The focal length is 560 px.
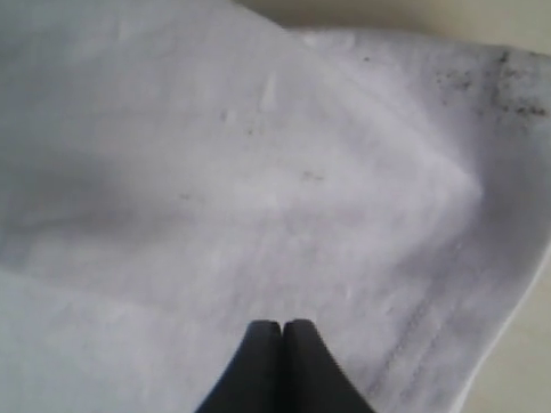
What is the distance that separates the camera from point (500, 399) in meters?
0.168

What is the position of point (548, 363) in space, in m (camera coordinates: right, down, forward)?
(0.079, 0.046, 0.165)

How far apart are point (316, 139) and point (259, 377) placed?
7.6 centimetres

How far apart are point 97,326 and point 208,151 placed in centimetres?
6.4

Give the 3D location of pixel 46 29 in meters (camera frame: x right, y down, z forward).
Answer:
(-0.062, -0.048, 0.153)

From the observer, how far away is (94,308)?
0.555 feet

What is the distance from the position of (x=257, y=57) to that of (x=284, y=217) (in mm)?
44

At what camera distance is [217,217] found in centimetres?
16.1

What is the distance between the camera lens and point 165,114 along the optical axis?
0.503 ft

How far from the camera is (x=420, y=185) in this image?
6.02 inches

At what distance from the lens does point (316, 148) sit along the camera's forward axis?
0.151 meters

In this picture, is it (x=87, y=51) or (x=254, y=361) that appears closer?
(x=254, y=361)

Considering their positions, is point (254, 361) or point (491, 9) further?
point (491, 9)

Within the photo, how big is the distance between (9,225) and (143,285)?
0.139ft

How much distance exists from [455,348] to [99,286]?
0.105m

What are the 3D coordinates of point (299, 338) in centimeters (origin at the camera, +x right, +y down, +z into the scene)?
(0.4, 2.5, 10.6)

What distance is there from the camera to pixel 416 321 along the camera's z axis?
160 mm

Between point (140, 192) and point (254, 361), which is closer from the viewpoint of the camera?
point (254, 361)

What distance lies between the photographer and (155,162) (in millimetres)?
156

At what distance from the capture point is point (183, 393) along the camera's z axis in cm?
17.2

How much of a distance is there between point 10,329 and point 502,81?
0.157 meters
